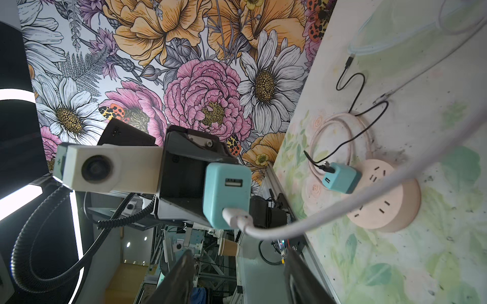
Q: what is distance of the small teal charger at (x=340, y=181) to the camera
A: 27.6 cm
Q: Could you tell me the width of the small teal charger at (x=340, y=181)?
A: 5.4 cm
